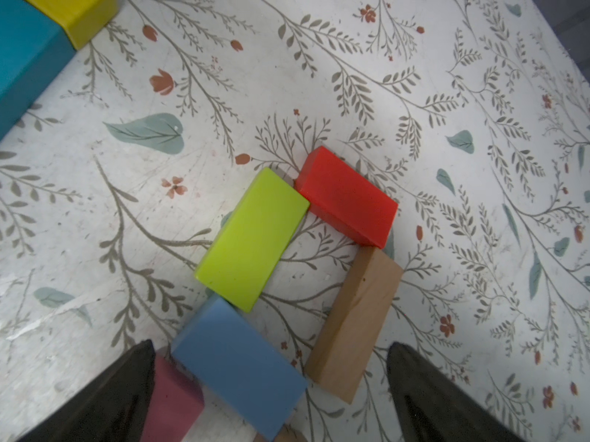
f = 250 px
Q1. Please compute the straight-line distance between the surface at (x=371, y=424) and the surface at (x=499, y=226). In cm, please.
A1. Around 17.8 centimeters, point to point.

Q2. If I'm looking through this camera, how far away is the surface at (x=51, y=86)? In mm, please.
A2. The surface at (x=51, y=86) sits about 99 millimeters away.

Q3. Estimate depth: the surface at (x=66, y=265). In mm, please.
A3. I'd estimate 97 millimeters.

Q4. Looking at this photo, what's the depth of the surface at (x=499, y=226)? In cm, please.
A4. About 22.1 centimeters.

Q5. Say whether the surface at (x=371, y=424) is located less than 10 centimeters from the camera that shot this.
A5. no

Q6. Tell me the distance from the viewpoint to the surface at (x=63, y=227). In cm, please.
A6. Close to 9.7 centimeters.

